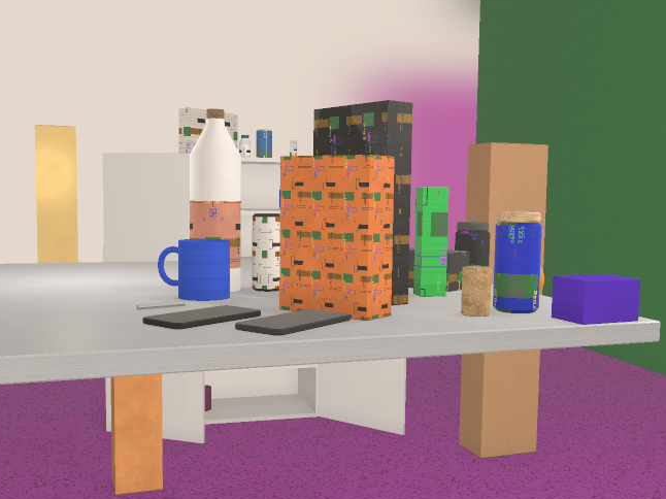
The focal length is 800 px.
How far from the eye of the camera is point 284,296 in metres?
1.177

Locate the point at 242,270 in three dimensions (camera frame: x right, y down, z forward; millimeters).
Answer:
(-195, 46, 1741)

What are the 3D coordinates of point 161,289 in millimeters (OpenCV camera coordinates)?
(-299, 69, 1404)

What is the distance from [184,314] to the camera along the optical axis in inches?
42.15

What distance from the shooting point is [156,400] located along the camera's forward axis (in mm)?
2412

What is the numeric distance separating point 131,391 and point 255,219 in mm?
1199

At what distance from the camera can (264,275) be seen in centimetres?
138.5

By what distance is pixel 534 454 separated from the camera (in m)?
2.812

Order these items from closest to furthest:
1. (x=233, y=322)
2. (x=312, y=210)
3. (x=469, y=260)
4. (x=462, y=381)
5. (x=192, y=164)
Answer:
(x=233, y=322), (x=312, y=210), (x=192, y=164), (x=469, y=260), (x=462, y=381)

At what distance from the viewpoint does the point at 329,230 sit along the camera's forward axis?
3.677ft

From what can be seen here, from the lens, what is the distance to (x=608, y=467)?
105.52 inches

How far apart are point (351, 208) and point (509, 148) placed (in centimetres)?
172.4

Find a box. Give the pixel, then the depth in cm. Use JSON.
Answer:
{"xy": [595, 299], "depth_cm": 108.7}

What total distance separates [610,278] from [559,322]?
0.096m

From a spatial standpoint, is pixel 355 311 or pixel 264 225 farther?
pixel 264 225

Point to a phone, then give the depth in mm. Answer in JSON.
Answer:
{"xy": [292, 322], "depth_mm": 1024}

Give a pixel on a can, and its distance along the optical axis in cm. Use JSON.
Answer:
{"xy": [266, 252], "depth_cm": 138.2}

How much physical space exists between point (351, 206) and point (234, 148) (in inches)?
14.21

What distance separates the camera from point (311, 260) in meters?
1.142

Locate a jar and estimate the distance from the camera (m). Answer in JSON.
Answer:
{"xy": [517, 262], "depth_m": 1.166}
